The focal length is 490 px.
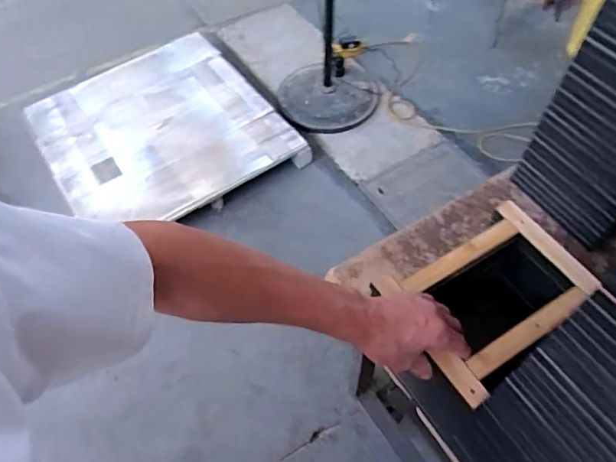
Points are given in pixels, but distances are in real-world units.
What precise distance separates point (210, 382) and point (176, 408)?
11.8cm

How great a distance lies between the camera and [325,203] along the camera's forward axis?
1936 mm

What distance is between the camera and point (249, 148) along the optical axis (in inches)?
78.53

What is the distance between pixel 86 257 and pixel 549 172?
793 mm

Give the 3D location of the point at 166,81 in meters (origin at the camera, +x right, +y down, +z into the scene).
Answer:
(-0.668, -0.706, 2.284)

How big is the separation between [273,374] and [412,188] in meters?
0.907

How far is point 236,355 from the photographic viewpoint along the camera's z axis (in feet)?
4.867

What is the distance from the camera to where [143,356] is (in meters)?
1.468

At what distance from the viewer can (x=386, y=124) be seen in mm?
2167

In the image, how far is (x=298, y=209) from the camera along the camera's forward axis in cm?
195.5

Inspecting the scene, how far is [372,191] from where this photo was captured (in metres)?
1.944

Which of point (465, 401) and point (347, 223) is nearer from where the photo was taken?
point (465, 401)

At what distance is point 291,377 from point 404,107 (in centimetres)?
137.5

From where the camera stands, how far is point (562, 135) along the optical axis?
0.805 meters

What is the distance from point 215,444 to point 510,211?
105.5cm

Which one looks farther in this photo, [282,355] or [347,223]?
[347,223]

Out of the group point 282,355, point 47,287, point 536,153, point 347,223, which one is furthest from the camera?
point 347,223

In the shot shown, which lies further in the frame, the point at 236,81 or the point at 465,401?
the point at 236,81

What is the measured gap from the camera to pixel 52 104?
232.0 cm

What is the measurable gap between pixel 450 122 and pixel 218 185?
1.095m

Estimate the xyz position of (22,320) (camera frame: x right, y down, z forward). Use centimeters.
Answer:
(-14.3, 4.5, 23.9)

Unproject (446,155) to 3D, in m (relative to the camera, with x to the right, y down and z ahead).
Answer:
(0.559, -0.306, 2.032)

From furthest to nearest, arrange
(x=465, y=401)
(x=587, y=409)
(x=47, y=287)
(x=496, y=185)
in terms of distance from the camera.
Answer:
(x=496, y=185), (x=465, y=401), (x=587, y=409), (x=47, y=287)
